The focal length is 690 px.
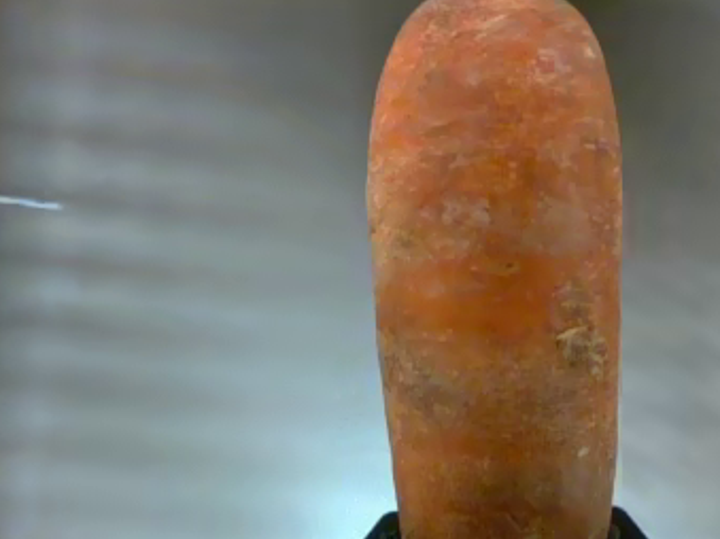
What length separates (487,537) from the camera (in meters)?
0.07

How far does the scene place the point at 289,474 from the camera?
0.20m

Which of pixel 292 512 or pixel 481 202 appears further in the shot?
pixel 292 512

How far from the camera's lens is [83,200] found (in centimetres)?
20.6

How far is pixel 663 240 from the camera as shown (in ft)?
0.63

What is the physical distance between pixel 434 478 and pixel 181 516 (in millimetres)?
150

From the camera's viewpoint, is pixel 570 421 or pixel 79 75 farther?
pixel 79 75

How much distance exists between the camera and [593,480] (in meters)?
0.07

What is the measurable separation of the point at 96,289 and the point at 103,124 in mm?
45

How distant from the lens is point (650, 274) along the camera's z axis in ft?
0.63

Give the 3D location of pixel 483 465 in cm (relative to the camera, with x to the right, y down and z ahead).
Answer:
(1.4, 2.2, 7.4)

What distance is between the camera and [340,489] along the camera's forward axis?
0.664 ft

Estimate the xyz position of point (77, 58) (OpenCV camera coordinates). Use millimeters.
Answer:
(-74, -56, 205)

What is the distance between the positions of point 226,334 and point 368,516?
0.219 feet

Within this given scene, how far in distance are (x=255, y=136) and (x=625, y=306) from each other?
0.380 ft

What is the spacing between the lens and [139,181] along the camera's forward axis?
0.20 metres

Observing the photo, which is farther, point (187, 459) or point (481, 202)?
point (187, 459)

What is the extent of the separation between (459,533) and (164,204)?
0.495ft

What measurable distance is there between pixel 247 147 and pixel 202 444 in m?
0.09

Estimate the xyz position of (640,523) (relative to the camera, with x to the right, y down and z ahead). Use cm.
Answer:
(8.5, 7.7, 19.4)

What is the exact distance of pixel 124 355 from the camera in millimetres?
206
